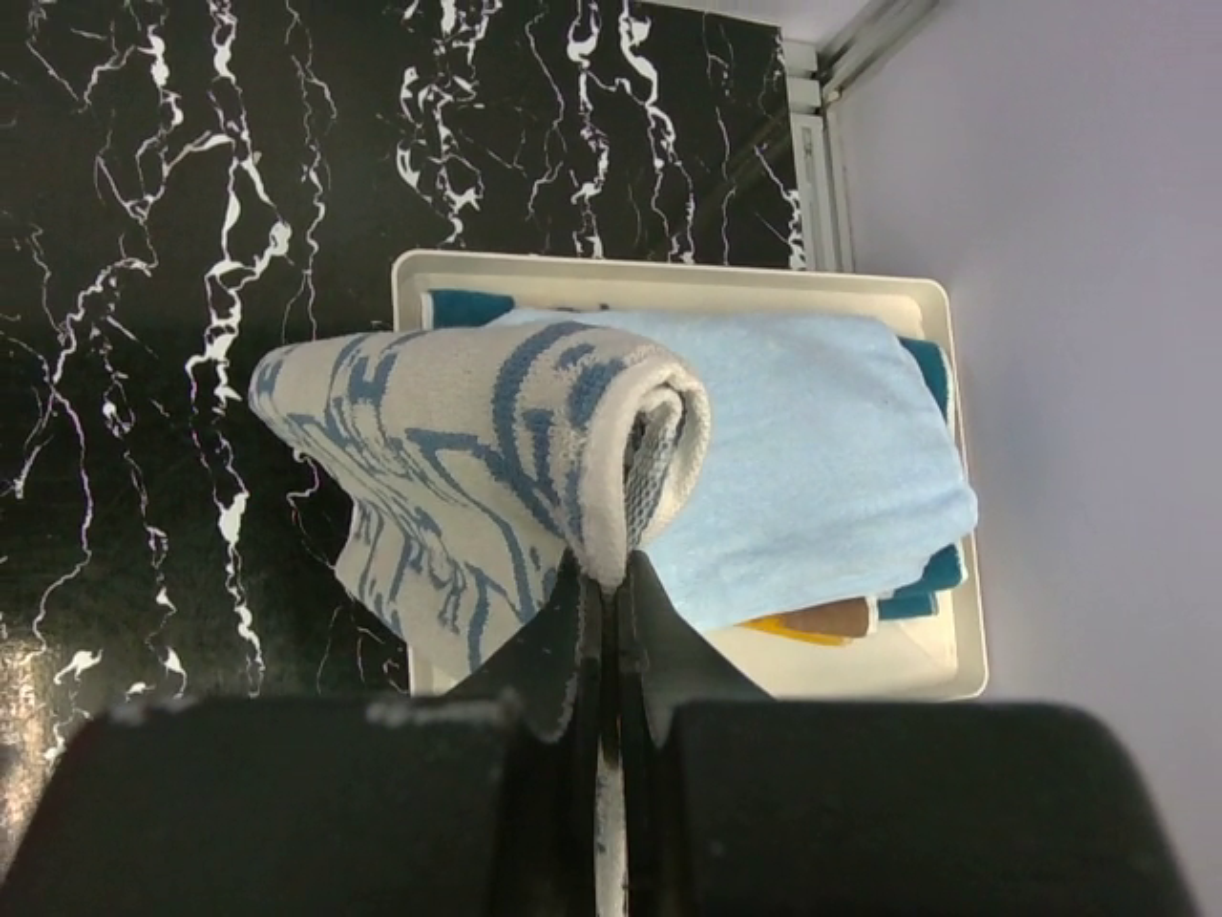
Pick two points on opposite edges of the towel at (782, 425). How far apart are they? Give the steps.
True span ≈ 17.1 cm
Edges: (750, 314), (834, 600)
Span in pixels = √((834 − 750)² + (600 − 314)²) = 298 px
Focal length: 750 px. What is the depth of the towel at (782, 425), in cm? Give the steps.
Depth = focal length × true span / span in pixels = 750 × 17.1 / 298 = 43.0 cm
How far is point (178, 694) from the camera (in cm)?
39.3
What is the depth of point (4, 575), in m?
0.374
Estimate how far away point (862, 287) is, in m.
0.515
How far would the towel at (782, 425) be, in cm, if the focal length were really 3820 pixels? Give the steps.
Depth = focal length × true span / span in pixels = 3820 × 17.1 / 298 = 219.2 cm
